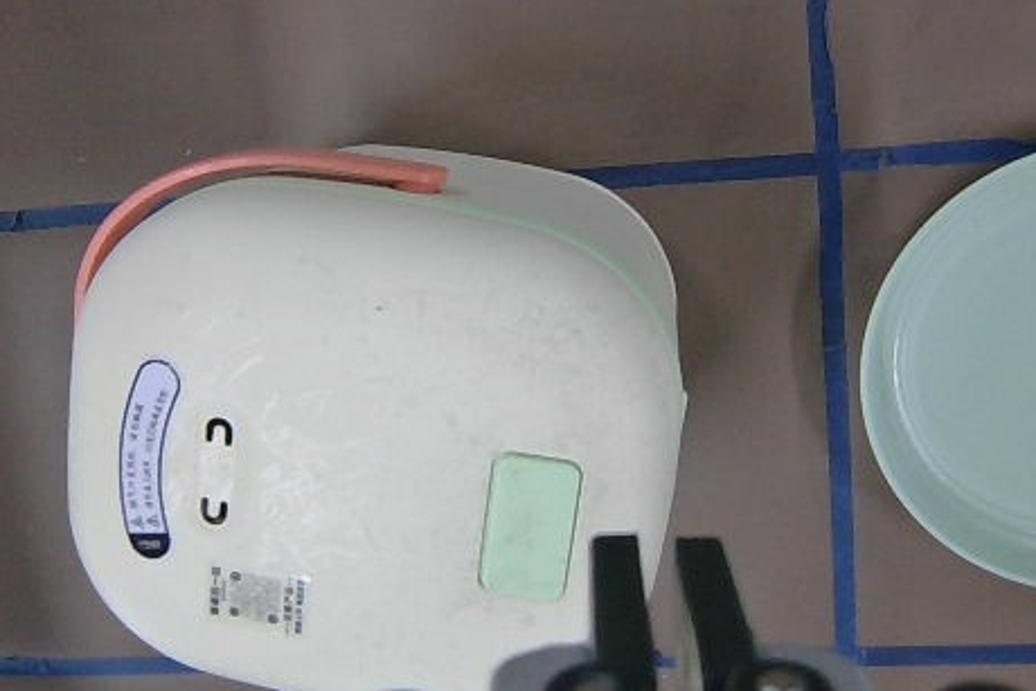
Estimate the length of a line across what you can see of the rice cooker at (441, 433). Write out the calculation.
Physical size ≈ 18.3 cm
Edge pixels: (70, 383), (677, 466)
Size in pixels = √((677 − 70)² + (466 − 383)²) = 613 px
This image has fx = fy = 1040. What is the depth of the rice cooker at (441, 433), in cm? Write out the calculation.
Depth = focal length × physical size ÷ size in pixels = 1040 × 18.3 ÷ 613 = 31.0 cm
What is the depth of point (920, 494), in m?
0.45
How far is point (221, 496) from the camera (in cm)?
30.6
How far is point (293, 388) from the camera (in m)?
0.30
